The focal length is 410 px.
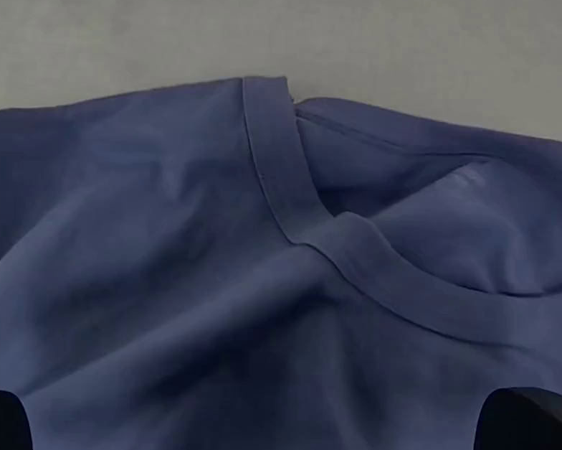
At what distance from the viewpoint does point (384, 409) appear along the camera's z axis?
113mm

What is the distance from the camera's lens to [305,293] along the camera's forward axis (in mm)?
121

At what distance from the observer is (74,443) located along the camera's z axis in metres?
0.095

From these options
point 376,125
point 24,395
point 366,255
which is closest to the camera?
point 24,395

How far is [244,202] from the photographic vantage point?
0.462 feet

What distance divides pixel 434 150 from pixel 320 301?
0.074m

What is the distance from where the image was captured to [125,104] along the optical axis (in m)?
0.152

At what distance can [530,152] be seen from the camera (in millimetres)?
150

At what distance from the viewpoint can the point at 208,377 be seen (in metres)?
0.110

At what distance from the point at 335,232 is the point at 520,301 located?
77 mm

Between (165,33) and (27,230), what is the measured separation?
115 mm

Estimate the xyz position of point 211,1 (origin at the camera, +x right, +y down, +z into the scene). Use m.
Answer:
(-0.036, -0.118, 0.191)

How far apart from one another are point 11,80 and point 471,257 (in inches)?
8.75

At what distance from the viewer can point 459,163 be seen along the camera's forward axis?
150 millimetres

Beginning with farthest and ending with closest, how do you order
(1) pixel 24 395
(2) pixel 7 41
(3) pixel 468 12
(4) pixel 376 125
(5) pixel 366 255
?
(3) pixel 468 12, (2) pixel 7 41, (4) pixel 376 125, (5) pixel 366 255, (1) pixel 24 395

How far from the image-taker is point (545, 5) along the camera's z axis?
0.729 feet

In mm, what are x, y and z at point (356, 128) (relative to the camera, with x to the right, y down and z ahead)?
(29, -36, 149)

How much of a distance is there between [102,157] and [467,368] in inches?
5.92

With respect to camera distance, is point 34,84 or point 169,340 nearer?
point 169,340

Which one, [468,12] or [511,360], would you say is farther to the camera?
[468,12]

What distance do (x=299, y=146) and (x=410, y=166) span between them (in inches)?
1.69

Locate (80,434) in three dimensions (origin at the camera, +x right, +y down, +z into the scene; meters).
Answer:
(-0.055, 0.060, 0.096)

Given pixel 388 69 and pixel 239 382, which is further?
pixel 388 69
